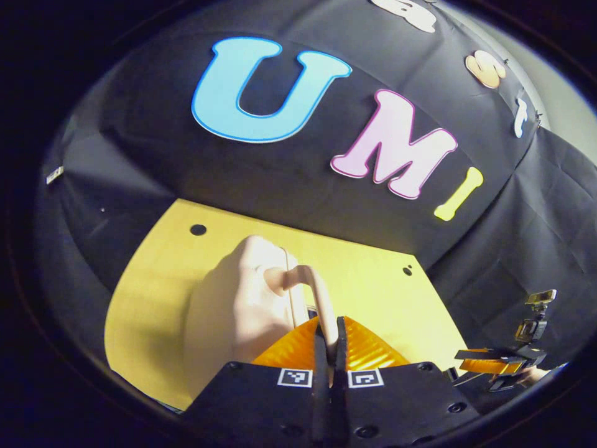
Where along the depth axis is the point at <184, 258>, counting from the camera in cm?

50.8 centimetres.

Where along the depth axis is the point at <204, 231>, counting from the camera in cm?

61.6 centimetres.

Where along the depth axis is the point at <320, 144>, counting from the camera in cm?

49.6 centimetres.

